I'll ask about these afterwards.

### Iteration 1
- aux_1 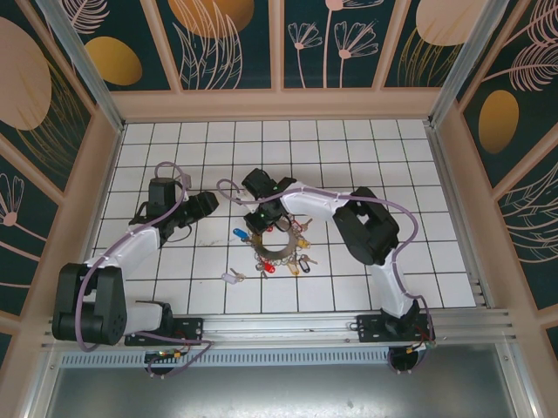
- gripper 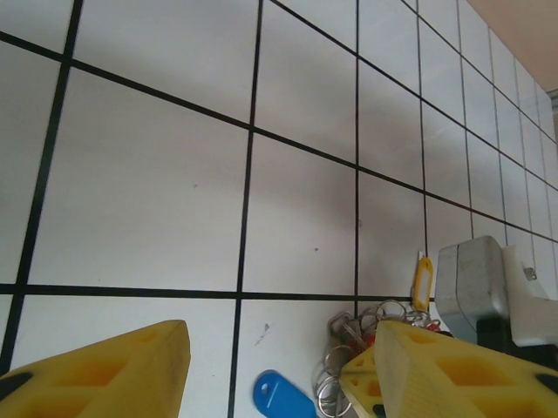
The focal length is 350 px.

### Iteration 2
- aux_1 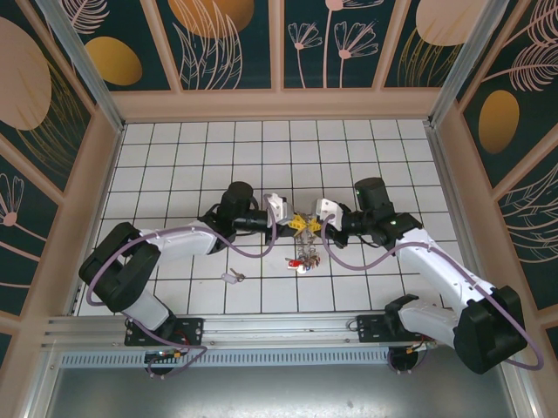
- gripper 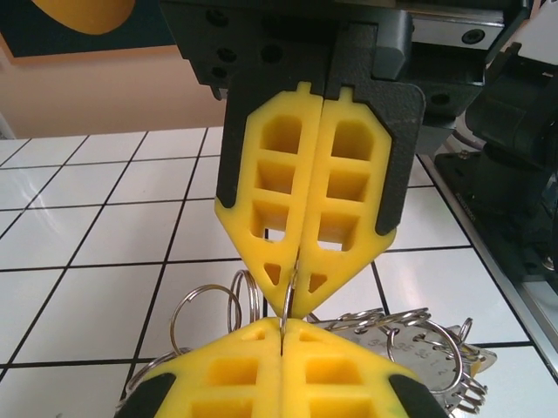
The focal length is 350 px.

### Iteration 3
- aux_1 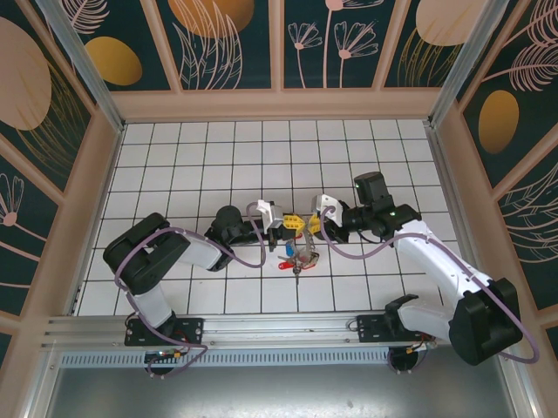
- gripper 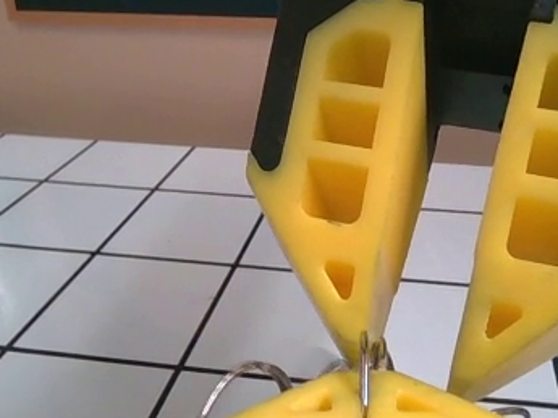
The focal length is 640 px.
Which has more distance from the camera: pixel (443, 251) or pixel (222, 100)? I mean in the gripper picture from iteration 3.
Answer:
pixel (222, 100)
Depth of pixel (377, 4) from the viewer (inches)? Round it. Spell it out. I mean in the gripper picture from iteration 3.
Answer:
four inches
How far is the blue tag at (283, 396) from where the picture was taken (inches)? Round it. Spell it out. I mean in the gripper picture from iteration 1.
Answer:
eight inches
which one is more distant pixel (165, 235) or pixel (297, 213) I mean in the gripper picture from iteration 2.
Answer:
pixel (165, 235)
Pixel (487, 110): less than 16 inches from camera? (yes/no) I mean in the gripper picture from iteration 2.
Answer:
yes
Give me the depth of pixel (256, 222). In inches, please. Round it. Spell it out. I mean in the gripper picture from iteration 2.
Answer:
four inches
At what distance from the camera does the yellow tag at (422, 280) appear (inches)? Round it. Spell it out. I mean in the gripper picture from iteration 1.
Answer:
twelve inches
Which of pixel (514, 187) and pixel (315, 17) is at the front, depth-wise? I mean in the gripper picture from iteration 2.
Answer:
pixel (315, 17)
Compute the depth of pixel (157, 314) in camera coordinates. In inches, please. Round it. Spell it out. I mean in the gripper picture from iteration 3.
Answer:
sixteen inches
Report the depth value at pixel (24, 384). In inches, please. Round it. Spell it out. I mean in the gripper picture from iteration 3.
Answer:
fourteen inches
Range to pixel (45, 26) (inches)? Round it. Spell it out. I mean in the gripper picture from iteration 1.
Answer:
six inches
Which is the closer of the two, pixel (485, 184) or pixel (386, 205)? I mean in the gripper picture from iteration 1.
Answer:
pixel (386, 205)
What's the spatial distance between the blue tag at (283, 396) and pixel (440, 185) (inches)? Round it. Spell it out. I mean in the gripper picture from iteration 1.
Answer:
ten inches
